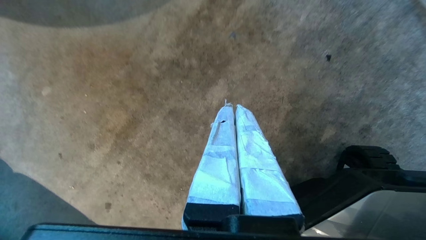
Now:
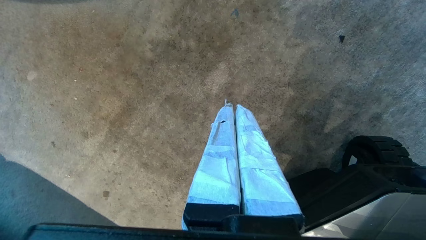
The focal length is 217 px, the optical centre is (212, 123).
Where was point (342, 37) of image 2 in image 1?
[329, 56]
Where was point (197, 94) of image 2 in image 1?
[198, 107]
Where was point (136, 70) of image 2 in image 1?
[143, 86]
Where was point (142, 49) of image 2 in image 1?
[149, 67]
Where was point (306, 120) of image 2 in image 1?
[300, 132]
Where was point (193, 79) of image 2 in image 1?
[194, 94]
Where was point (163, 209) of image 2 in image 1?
[164, 221]
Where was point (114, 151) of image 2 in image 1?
[118, 162]
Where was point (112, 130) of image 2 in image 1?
[118, 142]
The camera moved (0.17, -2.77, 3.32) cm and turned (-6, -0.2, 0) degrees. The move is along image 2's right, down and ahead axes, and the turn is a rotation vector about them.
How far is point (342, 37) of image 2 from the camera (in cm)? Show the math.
In image 1: (329, 56)
Lens distortion: small
Without the rotation = (329, 56) rotated by (6, 0.2, 0) degrees = (335, 30)
Parallax in x = 335 - 342 = -7 px, too small to triangulate
Estimated depth: about 45.9 cm
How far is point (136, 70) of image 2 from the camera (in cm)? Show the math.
In image 1: (143, 86)
Lens distortion: small
Without the rotation = (143, 86) rotated by (6, 0.2, 0) degrees = (142, 62)
Parallax in y = 62 - 70 = -8 px, too small to triangulate
Estimated depth: about 49.8 cm
